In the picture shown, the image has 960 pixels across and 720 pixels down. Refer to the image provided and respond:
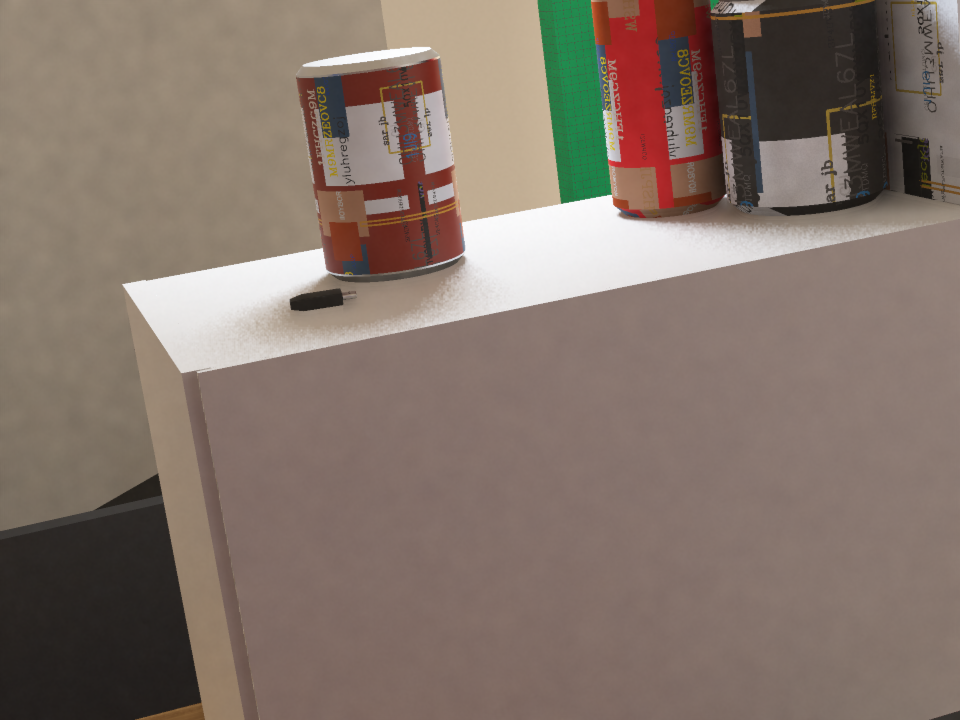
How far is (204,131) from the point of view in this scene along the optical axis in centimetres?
500.3

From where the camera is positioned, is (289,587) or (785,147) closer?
(289,587)

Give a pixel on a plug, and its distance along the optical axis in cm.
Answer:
(320, 299), 77.4 cm

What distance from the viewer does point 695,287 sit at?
0.75 meters

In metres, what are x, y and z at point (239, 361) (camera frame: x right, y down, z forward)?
(-0.103, 0.001, 0.694)

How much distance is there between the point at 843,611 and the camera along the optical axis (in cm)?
81.3

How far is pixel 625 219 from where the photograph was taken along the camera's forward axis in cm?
89.8

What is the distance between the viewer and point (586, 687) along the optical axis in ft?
2.54

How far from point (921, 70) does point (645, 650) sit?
0.33 meters

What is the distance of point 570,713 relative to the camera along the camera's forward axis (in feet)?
2.54

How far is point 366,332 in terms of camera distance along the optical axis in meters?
0.72

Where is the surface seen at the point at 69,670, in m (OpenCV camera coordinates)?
(-0.313, 0.237, 1.231)

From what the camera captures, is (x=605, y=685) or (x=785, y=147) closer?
(x=605, y=685)

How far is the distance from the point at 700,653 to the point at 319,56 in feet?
16.38

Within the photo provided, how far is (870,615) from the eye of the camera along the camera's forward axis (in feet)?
2.68

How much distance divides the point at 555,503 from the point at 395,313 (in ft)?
0.38

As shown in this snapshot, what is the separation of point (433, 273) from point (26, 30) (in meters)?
3.77
